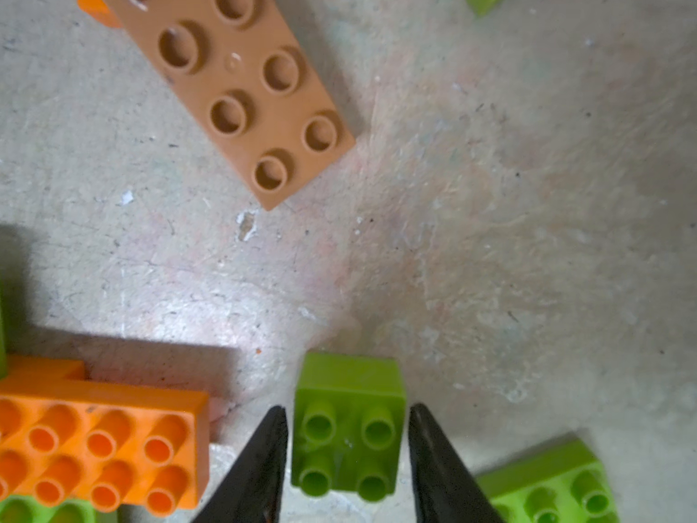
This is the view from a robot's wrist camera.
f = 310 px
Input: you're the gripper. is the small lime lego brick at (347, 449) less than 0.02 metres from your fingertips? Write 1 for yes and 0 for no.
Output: 1
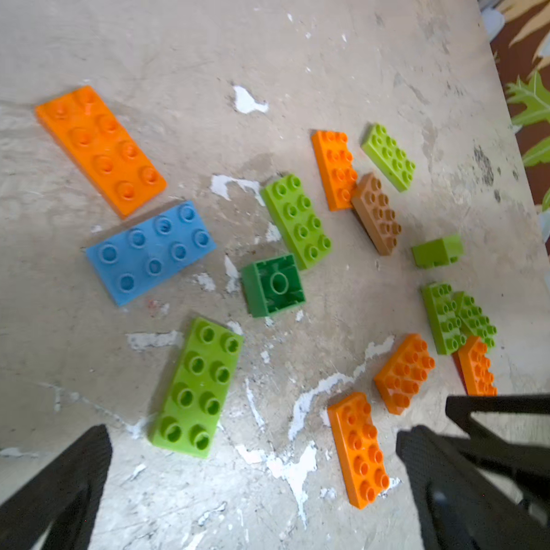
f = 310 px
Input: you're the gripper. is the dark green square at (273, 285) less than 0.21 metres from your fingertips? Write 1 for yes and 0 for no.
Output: 1
